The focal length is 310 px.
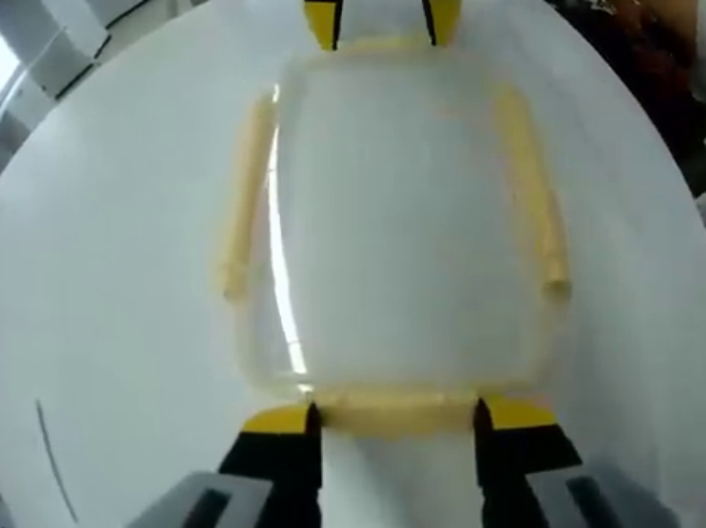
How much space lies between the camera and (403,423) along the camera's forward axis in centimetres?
11.5

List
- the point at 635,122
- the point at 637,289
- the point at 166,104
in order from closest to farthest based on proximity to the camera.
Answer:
the point at 637,289
the point at 635,122
the point at 166,104

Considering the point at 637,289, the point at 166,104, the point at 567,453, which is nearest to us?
the point at 567,453

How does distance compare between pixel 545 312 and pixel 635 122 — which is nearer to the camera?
pixel 545 312

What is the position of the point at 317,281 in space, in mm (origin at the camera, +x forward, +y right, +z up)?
(137, -16, -8)

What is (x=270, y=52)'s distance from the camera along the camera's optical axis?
0.637 ft

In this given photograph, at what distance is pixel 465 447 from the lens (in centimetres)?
10.8

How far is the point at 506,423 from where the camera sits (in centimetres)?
7.8

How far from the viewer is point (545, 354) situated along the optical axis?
113mm

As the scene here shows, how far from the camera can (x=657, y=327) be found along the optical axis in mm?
103

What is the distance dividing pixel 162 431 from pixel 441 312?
159 mm

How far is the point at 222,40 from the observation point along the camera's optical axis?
21.6 cm

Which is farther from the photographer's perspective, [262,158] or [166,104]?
[166,104]

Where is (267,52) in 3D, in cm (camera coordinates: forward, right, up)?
(19.5, -7.2, 16.1)

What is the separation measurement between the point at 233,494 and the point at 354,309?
89mm

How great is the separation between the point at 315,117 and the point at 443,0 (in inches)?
4.18

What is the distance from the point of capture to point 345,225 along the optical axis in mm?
143

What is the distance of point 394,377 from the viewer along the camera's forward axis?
4.77 inches

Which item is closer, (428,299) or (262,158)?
(428,299)

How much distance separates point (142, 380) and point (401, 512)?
148 millimetres

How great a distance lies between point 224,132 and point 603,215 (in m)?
0.227

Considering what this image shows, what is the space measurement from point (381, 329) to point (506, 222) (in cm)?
7.6

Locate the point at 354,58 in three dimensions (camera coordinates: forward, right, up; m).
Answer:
(0.178, -0.003, 0.138)
